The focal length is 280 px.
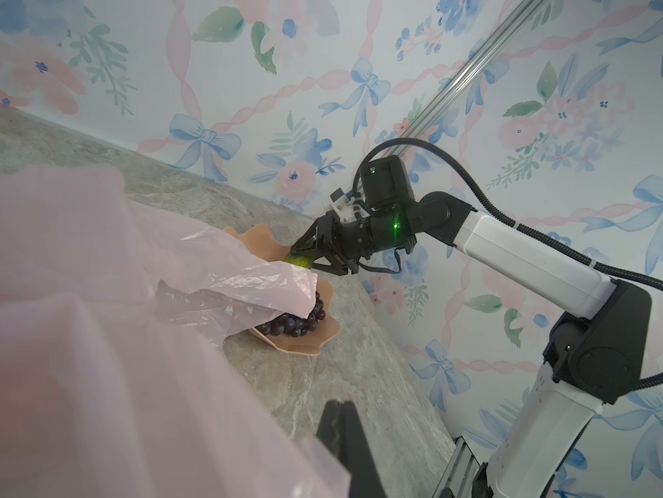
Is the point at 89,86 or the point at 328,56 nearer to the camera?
the point at 89,86

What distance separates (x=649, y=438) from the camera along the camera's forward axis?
0.51 metres

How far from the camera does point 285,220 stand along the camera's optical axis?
78.7 cm

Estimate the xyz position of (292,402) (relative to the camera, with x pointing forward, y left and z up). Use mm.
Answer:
(416, 57, -216)

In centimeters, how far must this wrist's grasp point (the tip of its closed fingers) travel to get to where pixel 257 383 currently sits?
34.5

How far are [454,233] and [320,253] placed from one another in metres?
0.21

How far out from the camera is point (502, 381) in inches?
26.47

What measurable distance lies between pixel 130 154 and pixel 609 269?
0.77m

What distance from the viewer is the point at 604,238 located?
584 millimetres

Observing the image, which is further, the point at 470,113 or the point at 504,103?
the point at 470,113

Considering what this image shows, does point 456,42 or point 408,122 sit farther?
point 408,122

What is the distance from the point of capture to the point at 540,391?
36.5cm

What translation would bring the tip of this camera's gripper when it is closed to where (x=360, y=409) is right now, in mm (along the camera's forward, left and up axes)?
(415, -51, -227)

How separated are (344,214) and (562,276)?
328 millimetres

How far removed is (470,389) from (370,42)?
83.0cm

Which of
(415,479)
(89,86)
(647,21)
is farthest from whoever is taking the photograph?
(647,21)

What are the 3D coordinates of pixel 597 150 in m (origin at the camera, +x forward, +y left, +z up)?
(0.610, -0.611, 0.212)

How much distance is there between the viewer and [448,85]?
81.6 centimetres

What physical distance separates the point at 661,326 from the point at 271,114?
904mm

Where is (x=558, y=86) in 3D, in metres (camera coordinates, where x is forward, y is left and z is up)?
(0.675, -0.570, 0.379)

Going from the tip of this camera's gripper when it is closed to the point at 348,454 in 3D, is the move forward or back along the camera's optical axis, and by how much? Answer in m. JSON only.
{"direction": "back", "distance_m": 0.027}

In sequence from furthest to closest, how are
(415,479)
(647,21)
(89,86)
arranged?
(647,21) → (415,479) → (89,86)

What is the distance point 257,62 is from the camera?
1.787ft

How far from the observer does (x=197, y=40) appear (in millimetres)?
477

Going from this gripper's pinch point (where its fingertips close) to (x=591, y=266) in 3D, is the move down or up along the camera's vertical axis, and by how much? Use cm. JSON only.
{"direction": "up", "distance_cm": 3.1}

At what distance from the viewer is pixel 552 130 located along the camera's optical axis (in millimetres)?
669

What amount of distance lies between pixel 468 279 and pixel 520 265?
0.42 m
